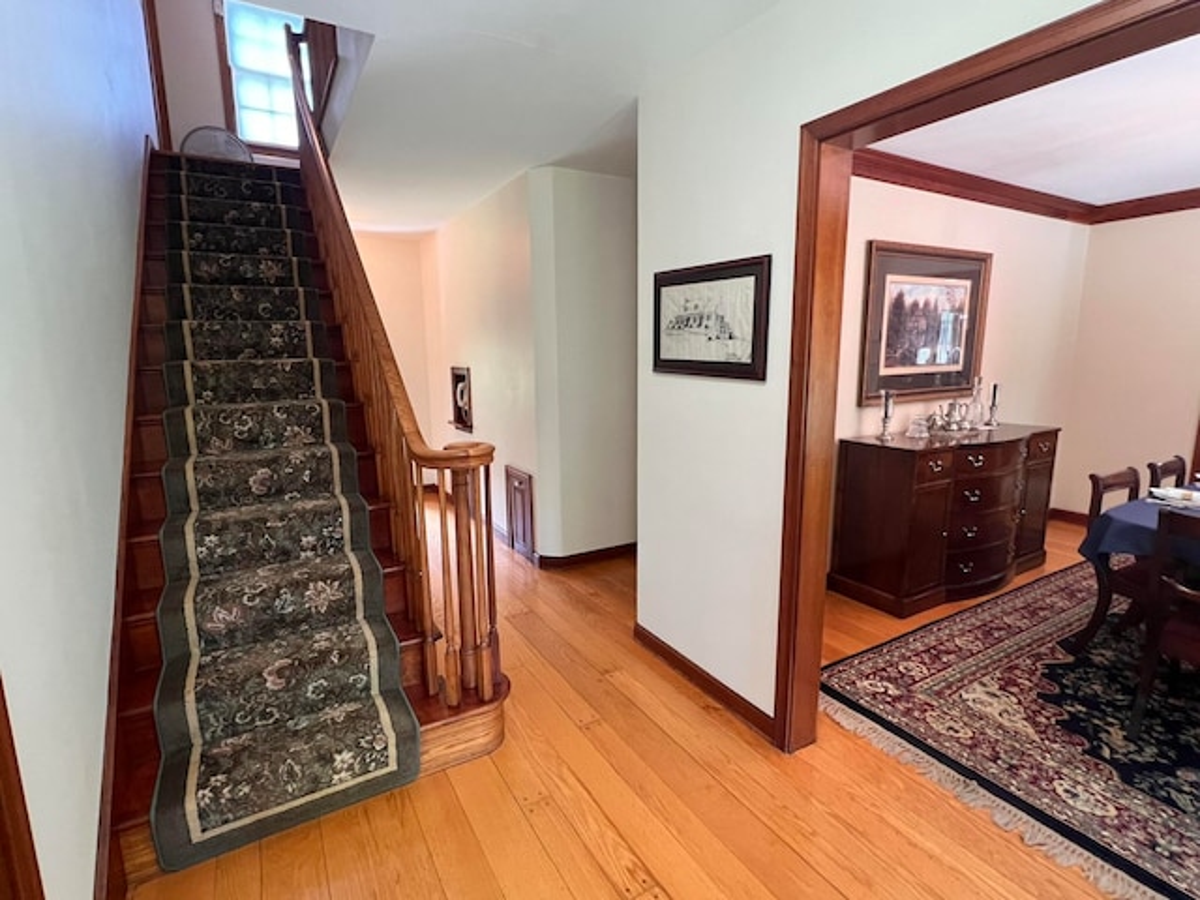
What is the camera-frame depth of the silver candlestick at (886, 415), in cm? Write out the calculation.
Opposite edges: (888, 390), (885, 441)
Real size across the view ≈ 29.6 cm
Apparent size = √((888 − 885)² + (441 − 390)²) = 51 px
Focal length ≈ 590 px
Depth = focal length × real size ÷ apparent size = 590 × 29.6 ÷ 51 = 342.4 cm
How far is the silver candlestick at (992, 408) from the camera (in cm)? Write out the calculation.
Opposite edges: (998, 383), (990, 428)
Real size across the view ≈ 28.9 cm
Apparent size = √((998 − 990)² + (428 − 383)²) = 46 px
Depth = focal length × real size ÷ apparent size = 590 × 28.9 ÷ 46 = 370.7 cm
